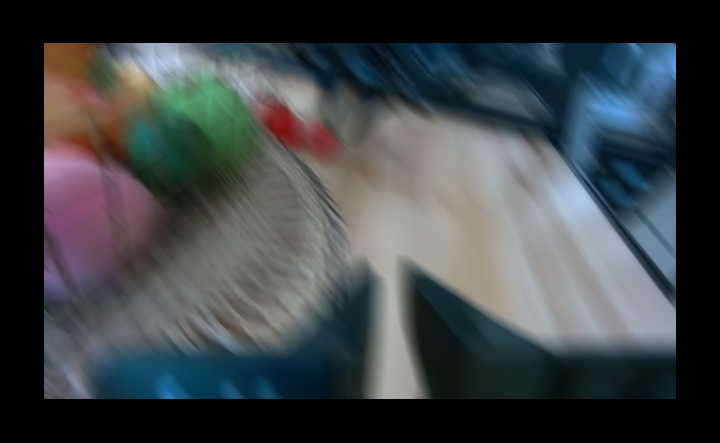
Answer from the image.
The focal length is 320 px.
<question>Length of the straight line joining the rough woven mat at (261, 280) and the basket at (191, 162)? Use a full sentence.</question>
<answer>The 3D distance between the rough woven mat at (261, 280) and the basket at (191, 162) comes to 9.4 cm.</answer>
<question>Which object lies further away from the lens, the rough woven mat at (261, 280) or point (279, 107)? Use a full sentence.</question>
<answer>From the camera's viewpoint, the farther of the rough woven mat at (261, 280) and point (279, 107) is point (279, 107).</answer>
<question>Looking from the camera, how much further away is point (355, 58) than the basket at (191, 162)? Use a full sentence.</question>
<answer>Taking the basket at (191, 162) as the reference, point (355, 58) is farther away by 13.8 cm.</answer>
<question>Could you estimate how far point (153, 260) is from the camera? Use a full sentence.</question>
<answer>The distance between the lens and point (153, 260) is 21.7 cm.</answer>
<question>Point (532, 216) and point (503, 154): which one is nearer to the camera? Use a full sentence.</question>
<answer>Between point (532, 216) and point (503, 154), the one closer to the camera is point (532, 216).</answer>
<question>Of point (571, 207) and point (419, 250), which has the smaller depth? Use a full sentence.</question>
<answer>In this photo, of point (571, 207) and point (419, 250), the one closer to the camera is point (419, 250).</answer>
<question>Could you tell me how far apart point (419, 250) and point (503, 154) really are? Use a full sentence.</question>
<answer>The Euclidean distance from point (419, 250) to point (503, 154) measures 29.5 cm.</answer>
